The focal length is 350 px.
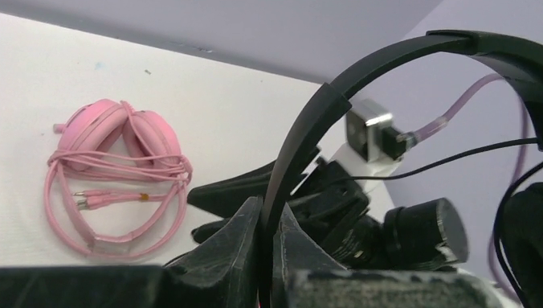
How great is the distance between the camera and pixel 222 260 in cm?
8.1

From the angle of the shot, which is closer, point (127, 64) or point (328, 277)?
point (328, 277)

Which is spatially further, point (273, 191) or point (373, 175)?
point (373, 175)

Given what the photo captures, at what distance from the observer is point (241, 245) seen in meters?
0.091

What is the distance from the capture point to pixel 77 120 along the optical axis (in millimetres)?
440

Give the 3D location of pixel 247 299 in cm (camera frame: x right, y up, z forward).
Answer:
(-0.5, -3.2, 7.5)

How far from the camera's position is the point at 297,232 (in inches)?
3.99

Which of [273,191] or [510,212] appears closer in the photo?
[273,191]

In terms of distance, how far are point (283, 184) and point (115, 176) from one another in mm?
469

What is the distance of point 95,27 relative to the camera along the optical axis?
66.8cm

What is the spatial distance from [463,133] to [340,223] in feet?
2.188

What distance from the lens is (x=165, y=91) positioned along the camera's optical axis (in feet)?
2.178

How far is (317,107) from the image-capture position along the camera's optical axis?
0.332ft

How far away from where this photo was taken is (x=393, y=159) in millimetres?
280

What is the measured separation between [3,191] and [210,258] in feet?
1.568

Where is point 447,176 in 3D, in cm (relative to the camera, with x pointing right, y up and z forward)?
(41.8, -5.4, 81.2)

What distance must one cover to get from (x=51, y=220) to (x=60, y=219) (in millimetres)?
17
